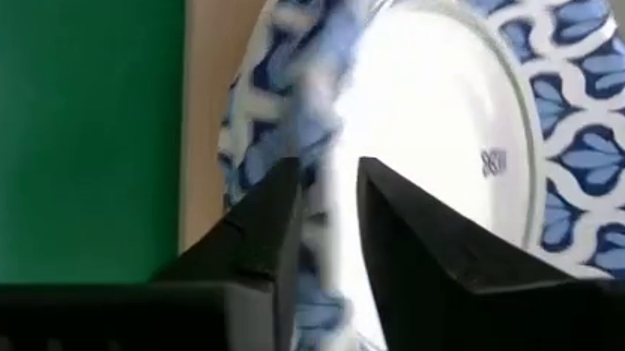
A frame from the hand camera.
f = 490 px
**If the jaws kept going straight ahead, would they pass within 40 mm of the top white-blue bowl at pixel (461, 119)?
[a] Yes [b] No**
b

